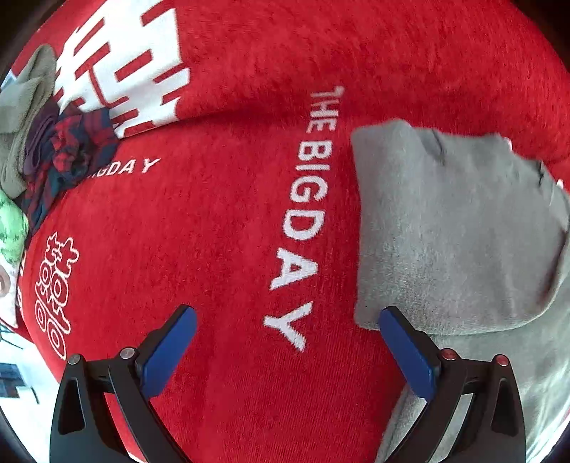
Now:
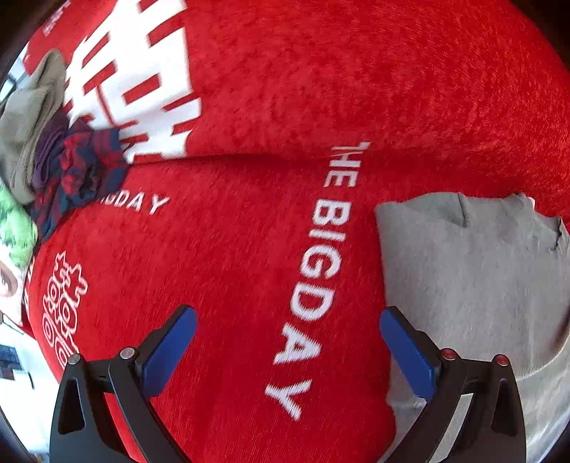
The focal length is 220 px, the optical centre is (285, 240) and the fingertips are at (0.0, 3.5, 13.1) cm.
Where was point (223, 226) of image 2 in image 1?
[213, 173]
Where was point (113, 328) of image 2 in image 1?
[104, 290]
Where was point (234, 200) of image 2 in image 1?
[222, 151]
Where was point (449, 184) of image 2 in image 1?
[423, 123]
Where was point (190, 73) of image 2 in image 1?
[180, 46]
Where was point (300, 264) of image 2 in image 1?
[289, 194]
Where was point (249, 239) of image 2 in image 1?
[239, 181]
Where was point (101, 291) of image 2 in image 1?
[92, 256]
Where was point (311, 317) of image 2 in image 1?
[304, 237]
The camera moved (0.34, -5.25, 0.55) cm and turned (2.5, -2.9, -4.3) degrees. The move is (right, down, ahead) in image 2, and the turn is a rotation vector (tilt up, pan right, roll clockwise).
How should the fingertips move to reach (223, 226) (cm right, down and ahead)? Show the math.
Match in image 1: (213, 173)
Lens distortion: too large to triangulate
Depth by eye ≈ 21.8 cm
Right of the camera ≈ -6.4 cm
Down from the camera ≈ -1.4 cm
Offset = (right, down, depth) − fingertips = (-6.4, -1.4, 21.8) − (0.0, 3.5, 13.1) = (-6.4, -4.9, 8.7) cm
Between the fingers? no
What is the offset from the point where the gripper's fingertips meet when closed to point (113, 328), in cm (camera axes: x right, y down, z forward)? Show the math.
Match in image 1: (104, 290)
Lens distortion: too large to triangulate
Depth by eye ≈ 17.0 cm
Right of the camera ≈ -18.8 cm
Down from the camera ≈ 9.6 cm
Offset = (right, down, depth) − fingertips = (-18.8, 9.6, 17.0) − (0.0, 3.5, 13.1) = (-18.8, 6.1, 3.9) cm
Between the fingers? no
